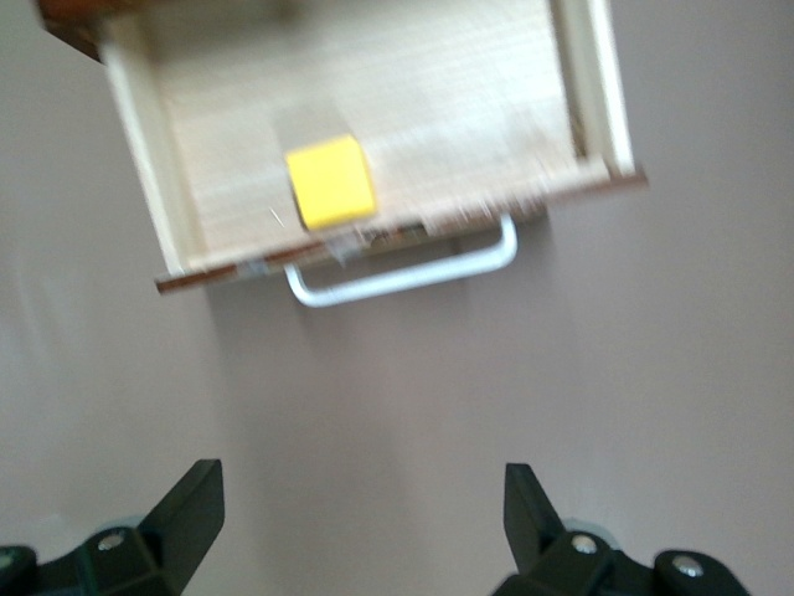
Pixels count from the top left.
How far should I advance the hand so its fingertips are level with the handle at pixel (494,257)? Use cm. Answer: 18.1 centimeters
Quick one: is the drawer at pixel (484,108) leftward of the tool tip? Answer: no
What forward distance along the gripper's pointing direction separates the fingertips from the drawer at pixel (484,108)? Use cm. Answer: 21.2 centimeters
Sideways, where's the yellow block at pixel (329,173) compared to the fingertips? Use cm. Answer: left: 3.5 centimeters
